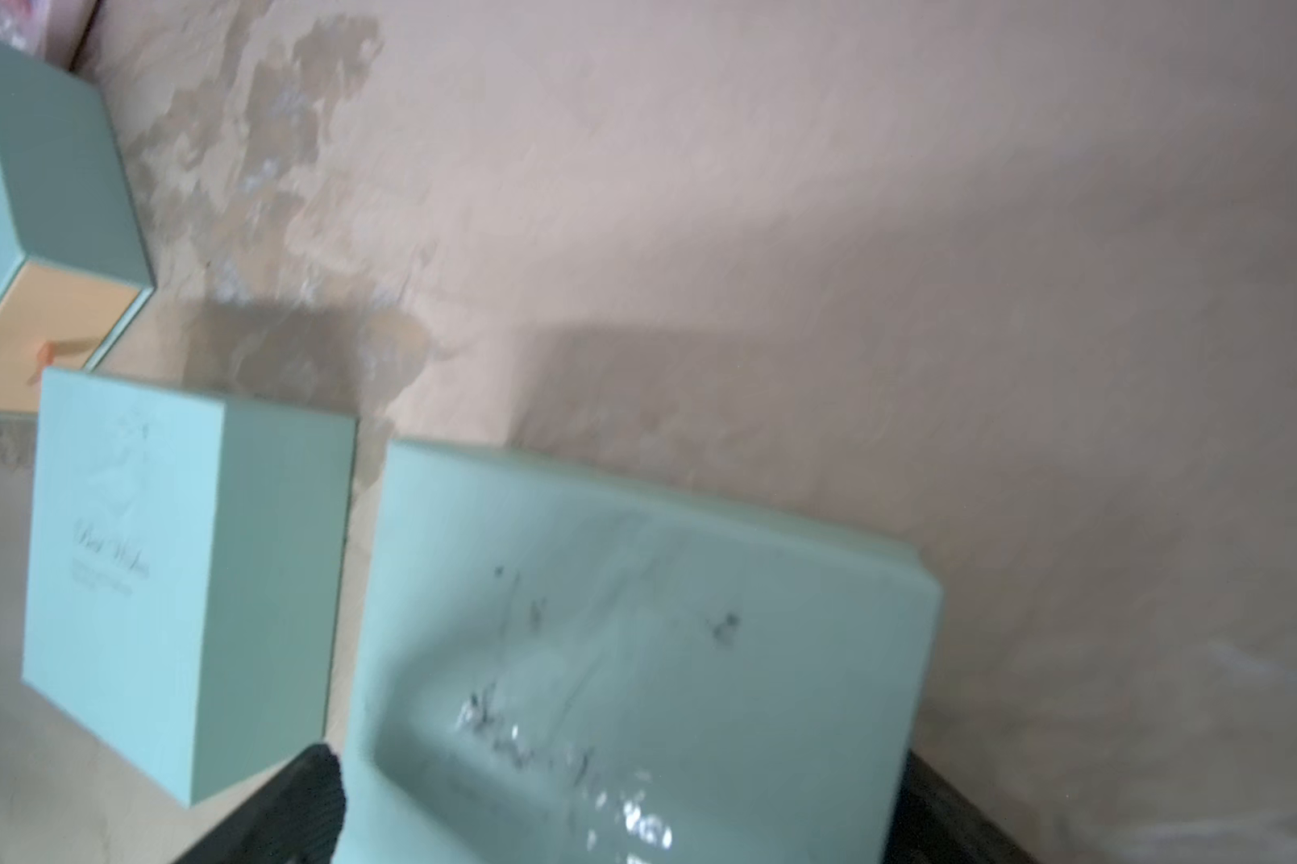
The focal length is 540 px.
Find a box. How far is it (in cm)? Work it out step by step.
Location: (192, 495)
Edge pixels: (158, 783), (200, 395)
Size in pixels = sqrt((200 - 158)^2 + (783 - 395)^2) = 390 px
Actual size: about 9.2 cm
Distance = focal length * actual size / size in pixels = 540 * 9.2 / 390 = 12.7 cm
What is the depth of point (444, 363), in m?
0.14
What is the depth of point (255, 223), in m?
0.18
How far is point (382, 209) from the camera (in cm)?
15.2
